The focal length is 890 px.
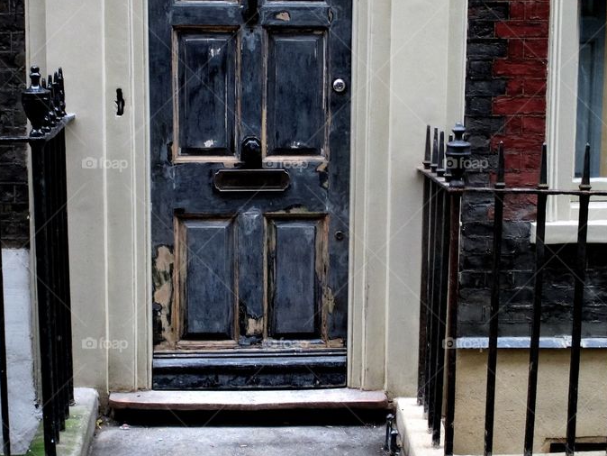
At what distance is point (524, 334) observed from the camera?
15.3ft

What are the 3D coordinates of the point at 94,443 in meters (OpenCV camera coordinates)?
(-1.00, 1.03, 4.25)

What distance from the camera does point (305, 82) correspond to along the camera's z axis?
4.54m

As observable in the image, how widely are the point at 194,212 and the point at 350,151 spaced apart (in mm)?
857

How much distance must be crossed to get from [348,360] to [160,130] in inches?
60.0

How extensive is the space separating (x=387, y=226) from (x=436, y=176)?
1.99 feet

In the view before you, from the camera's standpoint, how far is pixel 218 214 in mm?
4591

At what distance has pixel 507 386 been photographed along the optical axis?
15.3 ft

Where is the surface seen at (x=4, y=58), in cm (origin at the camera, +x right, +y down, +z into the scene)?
(-145, -82, 426)

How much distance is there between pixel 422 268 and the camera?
429cm

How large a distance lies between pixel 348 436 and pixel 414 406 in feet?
1.20

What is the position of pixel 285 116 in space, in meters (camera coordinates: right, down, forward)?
(-0.09, -0.57, 4.55)

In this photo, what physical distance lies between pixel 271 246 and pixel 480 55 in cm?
142

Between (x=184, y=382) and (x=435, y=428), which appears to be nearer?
(x=435, y=428)

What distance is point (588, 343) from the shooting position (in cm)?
464

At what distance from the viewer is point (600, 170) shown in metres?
4.76

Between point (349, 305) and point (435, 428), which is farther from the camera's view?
point (349, 305)

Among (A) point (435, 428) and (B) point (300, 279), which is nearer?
(A) point (435, 428)

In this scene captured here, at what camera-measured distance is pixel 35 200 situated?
11.5 ft

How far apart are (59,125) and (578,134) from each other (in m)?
2.64

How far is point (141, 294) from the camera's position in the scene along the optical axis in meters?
4.53
